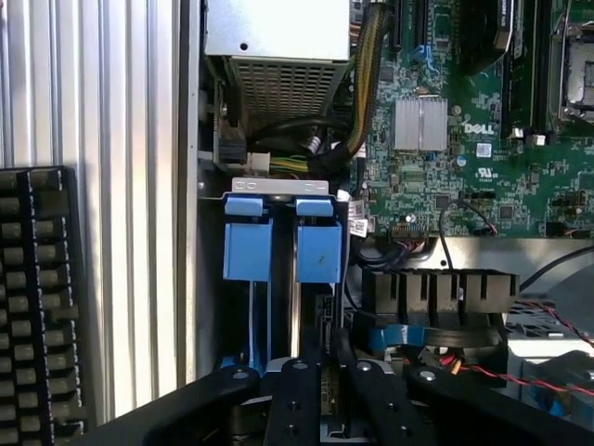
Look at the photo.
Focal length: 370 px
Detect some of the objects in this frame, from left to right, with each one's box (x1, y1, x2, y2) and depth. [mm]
- black keyboard: [0, 167, 94, 446], 291 mm
- silver heatsink: [205, 0, 350, 132], 157 mm
- black cable bundle: [246, 115, 348, 145], 223 mm
- black cable bundle: [308, 3, 392, 176], 223 mm
- black cable bundle: [352, 242, 411, 272], 300 mm
- black cable bundle: [352, 157, 366, 198], 255 mm
- green motherboard: [362, 0, 594, 238], 318 mm
- silver heatsink: [392, 97, 448, 151], 300 mm
- black cable bundle: [438, 200, 497, 269], 310 mm
- black cable bundle: [520, 246, 594, 293], 298 mm

